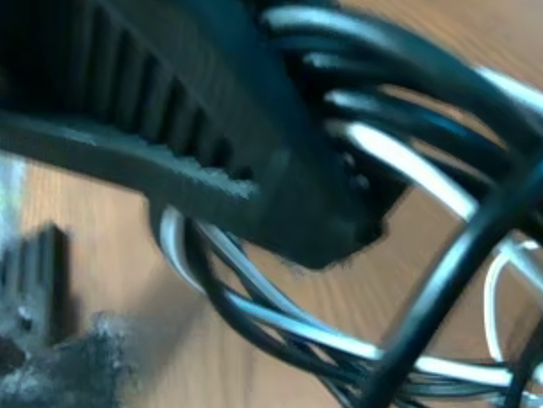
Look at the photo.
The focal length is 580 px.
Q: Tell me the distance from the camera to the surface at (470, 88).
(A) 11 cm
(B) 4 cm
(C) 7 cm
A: (C)
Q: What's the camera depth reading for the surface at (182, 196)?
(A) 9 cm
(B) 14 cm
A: (A)
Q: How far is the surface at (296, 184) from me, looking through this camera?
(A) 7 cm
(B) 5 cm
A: (A)
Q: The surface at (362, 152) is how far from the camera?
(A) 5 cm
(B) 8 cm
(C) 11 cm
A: (B)
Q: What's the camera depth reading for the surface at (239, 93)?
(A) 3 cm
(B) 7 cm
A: (B)
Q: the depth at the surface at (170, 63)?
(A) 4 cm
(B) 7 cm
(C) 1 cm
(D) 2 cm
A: (B)
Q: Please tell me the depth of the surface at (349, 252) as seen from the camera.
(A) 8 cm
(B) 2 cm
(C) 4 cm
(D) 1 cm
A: (A)
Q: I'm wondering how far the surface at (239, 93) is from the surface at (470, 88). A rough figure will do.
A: 3 cm.
